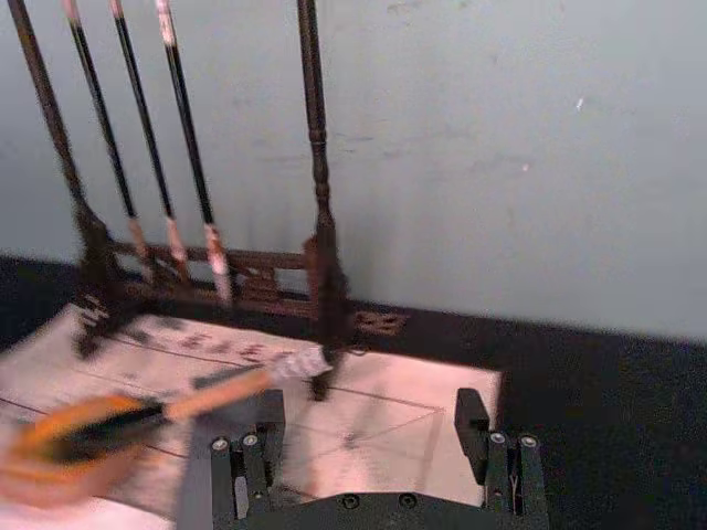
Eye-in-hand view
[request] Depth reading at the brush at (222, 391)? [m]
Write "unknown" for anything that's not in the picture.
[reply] 0.246
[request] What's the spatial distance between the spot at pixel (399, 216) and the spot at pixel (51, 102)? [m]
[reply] 0.328
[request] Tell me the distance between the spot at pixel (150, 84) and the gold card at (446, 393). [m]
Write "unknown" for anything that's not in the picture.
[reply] unknown
